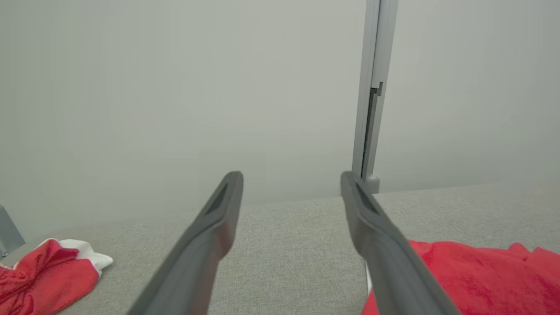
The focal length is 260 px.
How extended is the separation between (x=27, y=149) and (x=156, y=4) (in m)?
0.474

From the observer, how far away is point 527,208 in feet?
1.179

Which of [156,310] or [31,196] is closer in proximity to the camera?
[156,310]

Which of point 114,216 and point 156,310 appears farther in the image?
point 114,216

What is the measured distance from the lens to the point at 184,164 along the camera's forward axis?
2.206ft

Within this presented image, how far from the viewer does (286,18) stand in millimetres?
545

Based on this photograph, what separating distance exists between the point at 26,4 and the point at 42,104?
0.663 ft

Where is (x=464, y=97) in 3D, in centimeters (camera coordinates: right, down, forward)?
(47.9, -15.6, 63.2)

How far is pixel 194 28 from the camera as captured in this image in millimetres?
545

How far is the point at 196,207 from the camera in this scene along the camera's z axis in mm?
726

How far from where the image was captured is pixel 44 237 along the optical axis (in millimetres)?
388

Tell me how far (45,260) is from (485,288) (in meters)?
0.433

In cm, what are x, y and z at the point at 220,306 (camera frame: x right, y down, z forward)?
(-5.8, 14.6, 25.0)

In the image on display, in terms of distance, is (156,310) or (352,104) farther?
(352,104)

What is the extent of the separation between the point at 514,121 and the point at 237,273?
2.748 feet

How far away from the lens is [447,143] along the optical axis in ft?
2.248

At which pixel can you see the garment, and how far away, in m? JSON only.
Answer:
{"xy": [488, 306], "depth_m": 0.201}

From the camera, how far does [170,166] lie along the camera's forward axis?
26.46 inches
